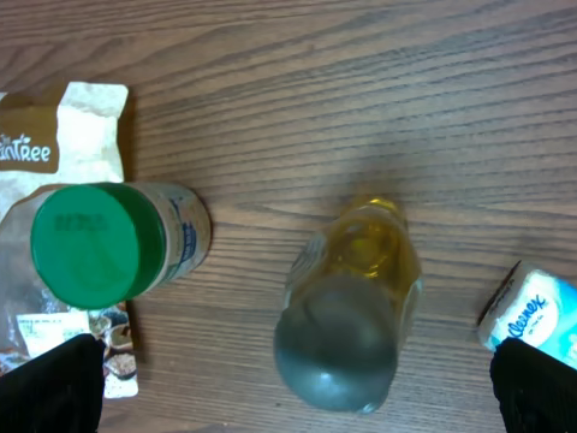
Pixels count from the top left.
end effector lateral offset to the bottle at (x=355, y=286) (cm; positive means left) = -1.3
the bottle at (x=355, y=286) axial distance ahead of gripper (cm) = 1.4
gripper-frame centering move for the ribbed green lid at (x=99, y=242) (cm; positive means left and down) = (10.6, 2.3)
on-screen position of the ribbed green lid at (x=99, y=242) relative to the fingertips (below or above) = above
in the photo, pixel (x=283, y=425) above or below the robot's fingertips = below
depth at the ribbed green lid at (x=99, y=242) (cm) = 19.6
